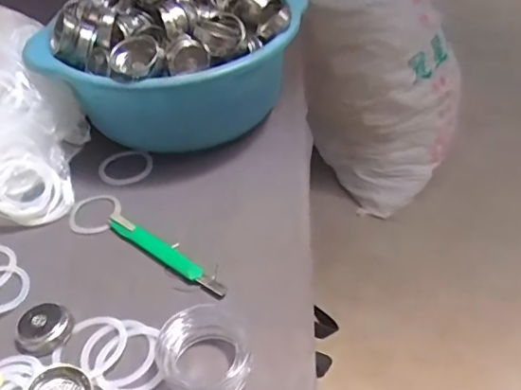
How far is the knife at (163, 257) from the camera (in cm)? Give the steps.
Edges: (110, 217), (226, 293)
Actual span parallel to the image plane ≈ 12.6 cm
Apparent span = √((226 - 110)² + (293 - 217)²) = 139 px
Focal length ≈ 540 px
Depth = focal length × actual span / apparent span = 540 × 12.6 / 139 = 48.9 cm
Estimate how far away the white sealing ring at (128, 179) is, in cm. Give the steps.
Edges: (98, 173), (153, 163)
Actual span parallel to the image plane ≈ 6.1 cm
Apparent span = √((153 - 98)² + (173 - 163)²) = 56 px
Depth = focal length × actual span / apparent span = 540 × 6.1 / 56 = 58.8 cm
